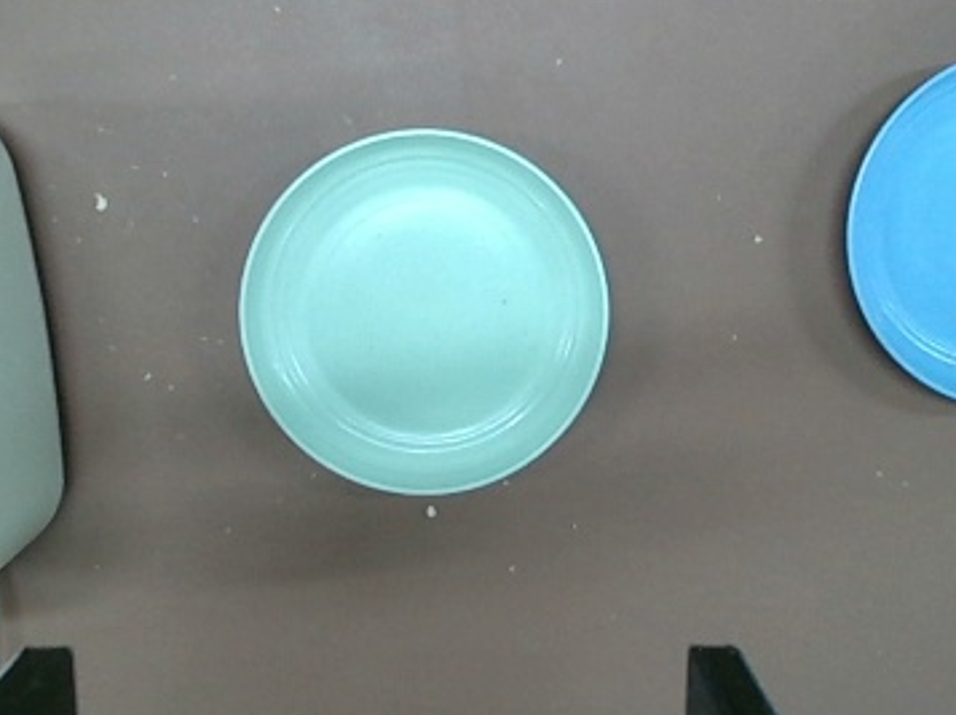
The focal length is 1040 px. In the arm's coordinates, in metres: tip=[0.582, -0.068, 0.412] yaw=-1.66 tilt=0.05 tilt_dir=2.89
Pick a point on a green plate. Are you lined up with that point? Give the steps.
Green plate: pixel (427, 285)
Where the gripper would land: (438, 288)
Offset right in the image ≈ -0.006 m
Offset up in the image ≈ 0.002 m
Image right, in the arm's axes = (cos(yaw), sin(yaw)) = (cos(-1.66), sin(-1.66)) = (-0.089, -0.996)
Image up, in the arm's axes = (-sin(yaw), cos(yaw)) = (0.996, -0.089)
Move = offset right × image right + offset up × image up = -0.006 × (-0.089, -0.996) + 0.002 × (0.996, -0.089) = (0.003, 0.006) m
Target = tip + move = (0.582, -0.068) + (0.003, 0.006) = (0.585, -0.062) m
Distance to move = √(0.003² + 0.006²) = 0.007 m
Lined up (within 0.02 m)? 0.007 < 0.02, so yes
